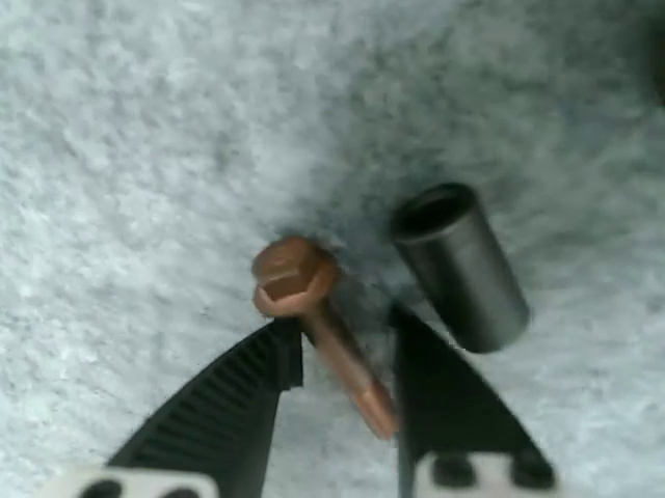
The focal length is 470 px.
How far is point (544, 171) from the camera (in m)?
0.093
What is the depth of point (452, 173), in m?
0.096
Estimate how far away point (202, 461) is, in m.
0.080
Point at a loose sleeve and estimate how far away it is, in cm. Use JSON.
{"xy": [457, 265], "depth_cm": 9.0}
